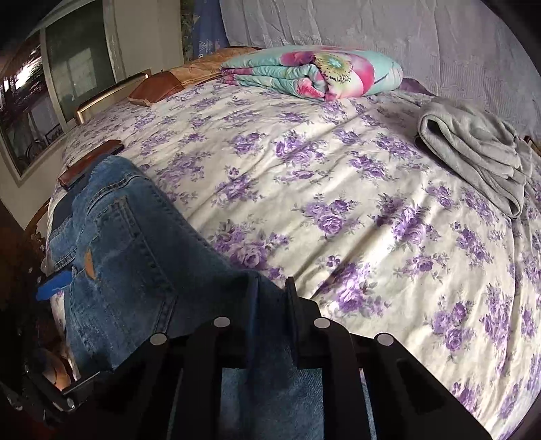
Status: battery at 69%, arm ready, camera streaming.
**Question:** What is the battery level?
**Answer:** 69%

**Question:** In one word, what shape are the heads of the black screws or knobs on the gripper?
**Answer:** Round

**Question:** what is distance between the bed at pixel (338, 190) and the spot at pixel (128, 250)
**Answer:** approximately 19.8 cm

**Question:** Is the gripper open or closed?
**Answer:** The gripper looks closed.

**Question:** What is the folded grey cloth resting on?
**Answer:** The folded grey cloth is on the bed with the purple flower print.

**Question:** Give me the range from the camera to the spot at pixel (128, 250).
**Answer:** approximately 11.9 cm

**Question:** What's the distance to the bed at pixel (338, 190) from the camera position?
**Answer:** approximately 20.7 cm

